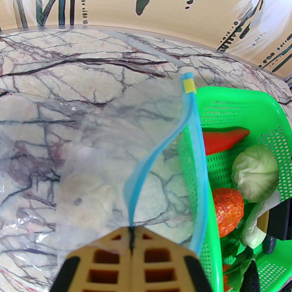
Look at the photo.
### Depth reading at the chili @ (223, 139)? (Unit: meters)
Roughly 0.304 metres

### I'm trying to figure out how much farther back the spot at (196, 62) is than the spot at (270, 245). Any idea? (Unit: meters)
Roughly 0.120 metres

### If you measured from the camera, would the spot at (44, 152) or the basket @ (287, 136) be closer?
The spot at (44, 152)

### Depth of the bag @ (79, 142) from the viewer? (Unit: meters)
Roughly 0.268 metres

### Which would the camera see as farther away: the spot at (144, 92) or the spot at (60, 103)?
The spot at (144, 92)

